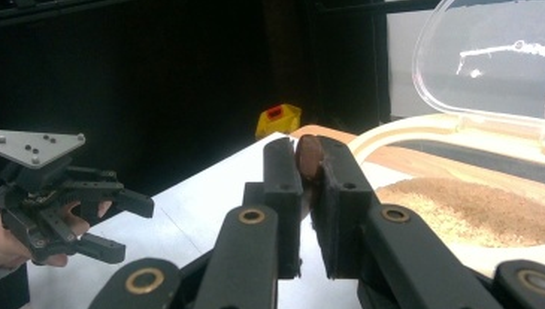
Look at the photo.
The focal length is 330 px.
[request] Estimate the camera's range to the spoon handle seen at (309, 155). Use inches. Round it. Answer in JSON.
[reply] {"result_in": 4}
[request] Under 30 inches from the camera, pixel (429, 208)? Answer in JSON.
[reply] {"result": true}
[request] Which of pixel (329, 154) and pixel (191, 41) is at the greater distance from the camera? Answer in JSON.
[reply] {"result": "pixel (191, 41)"}
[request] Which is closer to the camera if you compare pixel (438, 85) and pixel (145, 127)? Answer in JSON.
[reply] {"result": "pixel (438, 85)"}
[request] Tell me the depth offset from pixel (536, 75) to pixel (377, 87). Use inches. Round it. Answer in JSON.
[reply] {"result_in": 50}
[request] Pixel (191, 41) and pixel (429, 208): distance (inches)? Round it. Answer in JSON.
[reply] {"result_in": 47}
